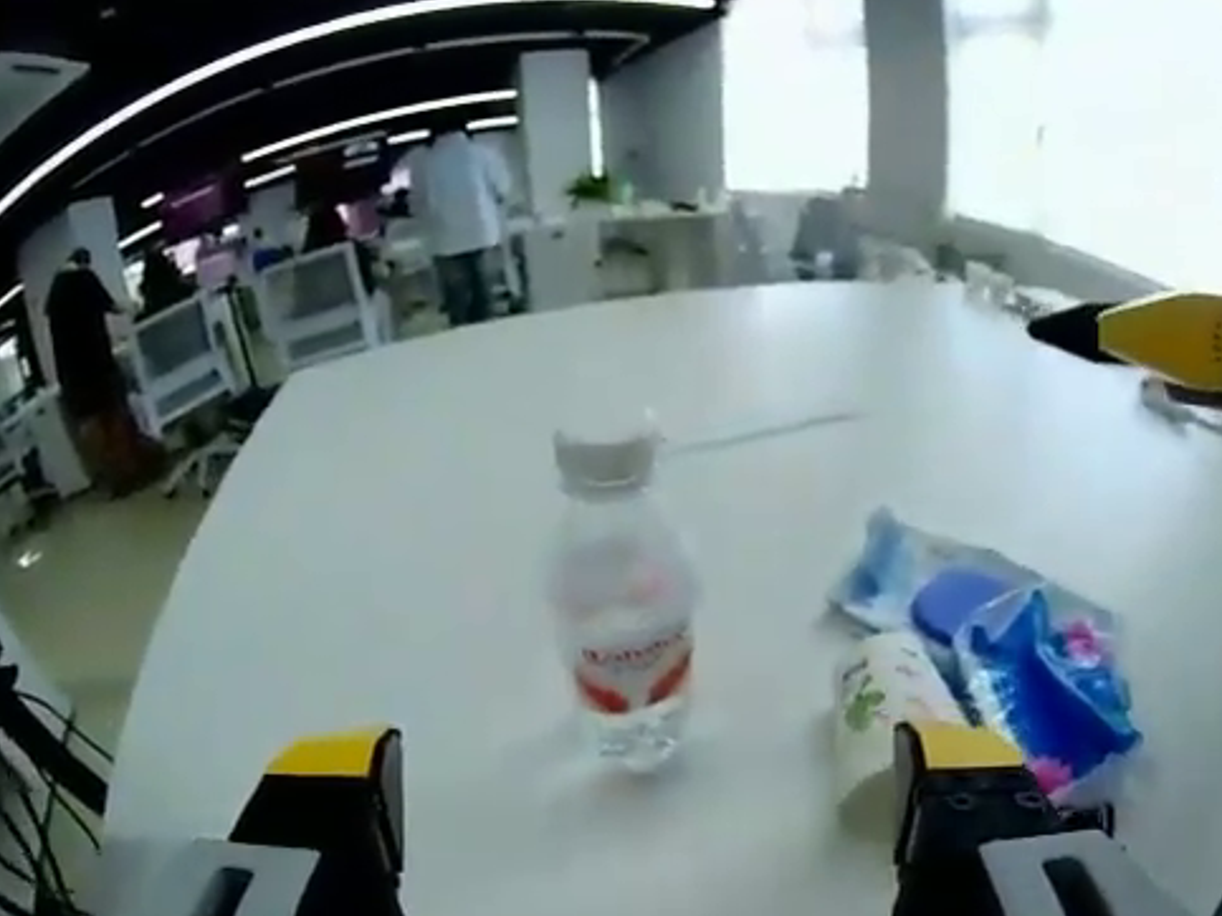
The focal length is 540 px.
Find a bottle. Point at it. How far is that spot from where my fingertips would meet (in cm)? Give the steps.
Where the fingertips would meet: pixel (618, 714), depth ≈ 12.4 cm
Bottle: pixel (618, 578), depth ≈ 17.0 cm
Forward = object depth − fingertip depth = 17.0 − 12.4 = 4.6 cm
Right of the fingertips ≈ -0.1 cm
Down from the fingertips ≈ -2.8 cm
Straight-line distance = √(forward² + right² + down²) = √(4.6² + (-0.1)² + (-2.8)²) = 5.4 cm
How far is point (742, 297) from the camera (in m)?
1.00
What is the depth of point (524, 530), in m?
0.41
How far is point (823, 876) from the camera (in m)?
0.19
